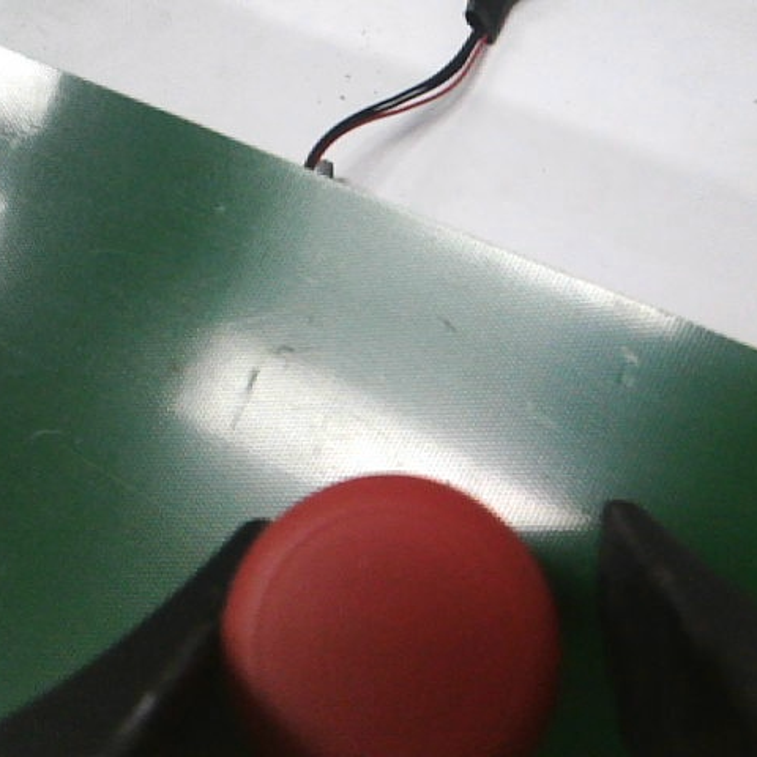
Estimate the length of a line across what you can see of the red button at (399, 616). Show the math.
Physical span ≈ 4.1 cm
Endpoints: (224, 616), (555, 616)
Span in pixels = 555 - 224 = 331 px
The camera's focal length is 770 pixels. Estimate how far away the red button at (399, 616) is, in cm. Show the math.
Depth = focal length · physical span / span in pixels = 770 · 4.1 / 331 = 9.5 cm
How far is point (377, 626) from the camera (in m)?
0.092
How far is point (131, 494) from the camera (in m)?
0.171
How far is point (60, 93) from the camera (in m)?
0.200
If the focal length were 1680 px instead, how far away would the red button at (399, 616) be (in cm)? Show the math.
Depth = focal length · physical span / span in pixels = 1680 · 4.1 / 331 = 20.8 cm
